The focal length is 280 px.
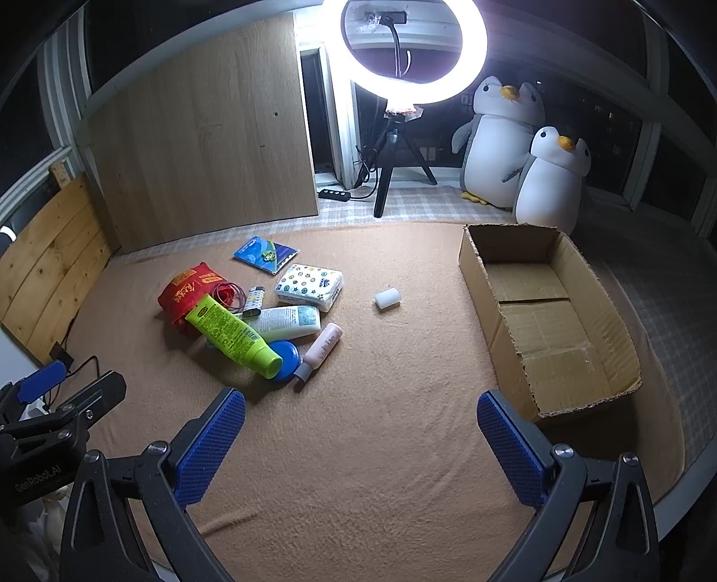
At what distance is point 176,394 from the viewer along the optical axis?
280 millimetres

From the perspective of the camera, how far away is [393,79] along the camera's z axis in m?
0.318

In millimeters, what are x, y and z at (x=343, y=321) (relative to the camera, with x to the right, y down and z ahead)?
(-20, 13, 332)

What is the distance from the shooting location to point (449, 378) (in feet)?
0.897

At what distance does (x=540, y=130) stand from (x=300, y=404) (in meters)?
0.511

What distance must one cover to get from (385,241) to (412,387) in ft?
0.789

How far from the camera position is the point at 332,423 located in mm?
254

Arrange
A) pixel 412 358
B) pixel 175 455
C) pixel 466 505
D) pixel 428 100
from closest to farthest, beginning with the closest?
pixel 175 455, pixel 466 505, pixel 412 358, pixel 428 100

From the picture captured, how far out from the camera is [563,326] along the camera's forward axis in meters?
0.289

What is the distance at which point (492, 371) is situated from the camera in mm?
271

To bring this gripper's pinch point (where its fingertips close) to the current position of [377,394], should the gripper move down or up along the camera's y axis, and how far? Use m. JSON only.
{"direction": "down", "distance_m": 0.048}

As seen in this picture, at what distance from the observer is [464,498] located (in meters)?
0.193

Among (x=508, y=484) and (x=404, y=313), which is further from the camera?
(x=404, y=313)

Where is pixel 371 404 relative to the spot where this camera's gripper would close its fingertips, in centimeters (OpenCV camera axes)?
(1.0, 5.6, 13.5)

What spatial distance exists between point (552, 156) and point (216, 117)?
567 mm

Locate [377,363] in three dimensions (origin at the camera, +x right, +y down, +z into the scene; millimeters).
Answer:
(19, 57, 293)

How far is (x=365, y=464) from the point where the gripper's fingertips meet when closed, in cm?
14.2

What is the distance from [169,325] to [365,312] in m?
0.302

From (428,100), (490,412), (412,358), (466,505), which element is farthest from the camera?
(428,100)

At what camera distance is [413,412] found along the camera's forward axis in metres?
0.255

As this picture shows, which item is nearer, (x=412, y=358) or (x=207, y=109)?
(x=412, y=358)

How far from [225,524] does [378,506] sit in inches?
5.98

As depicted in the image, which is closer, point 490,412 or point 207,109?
point 490,412

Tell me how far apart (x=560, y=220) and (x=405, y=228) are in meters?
0.266

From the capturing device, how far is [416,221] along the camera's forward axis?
0.453m

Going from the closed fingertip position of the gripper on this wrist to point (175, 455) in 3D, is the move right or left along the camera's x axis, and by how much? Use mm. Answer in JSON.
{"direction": "left", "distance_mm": 56}

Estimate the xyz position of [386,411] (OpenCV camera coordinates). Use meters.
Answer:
(0.026, 0.099, 0.258)
